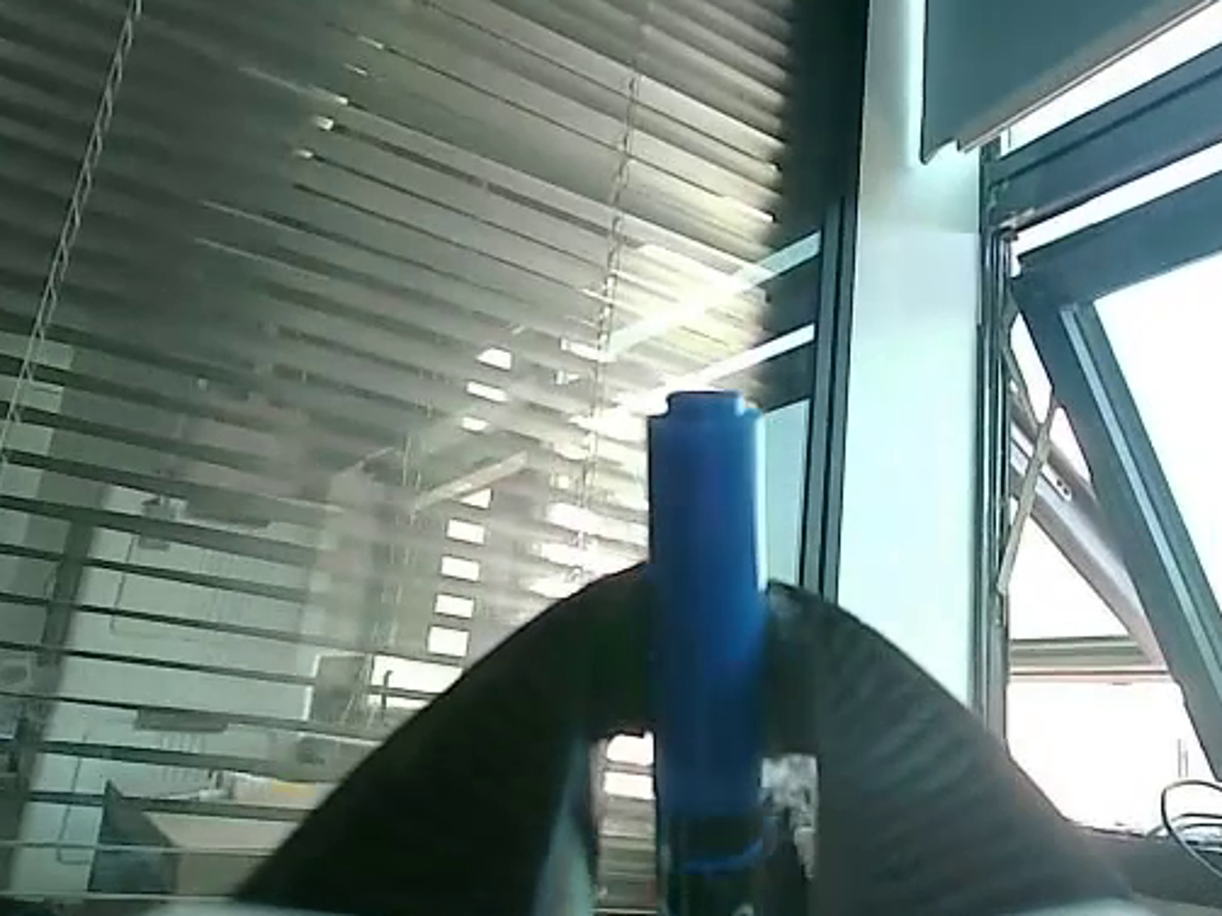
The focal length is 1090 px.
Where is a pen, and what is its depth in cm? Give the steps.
Location: (705, 586)
Edges: (657, 683), (759, 680)
Apparent size = √((759 − 657)² + (683 − 680)²) = 102 px
Physical size ≈ 1.1 cm
Distance = focal length × physical size / apparent size = 1090 × 1.1 / 102 = 11.8 cm
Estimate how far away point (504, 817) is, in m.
0.09
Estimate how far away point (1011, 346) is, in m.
0.96
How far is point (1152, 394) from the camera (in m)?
0.97
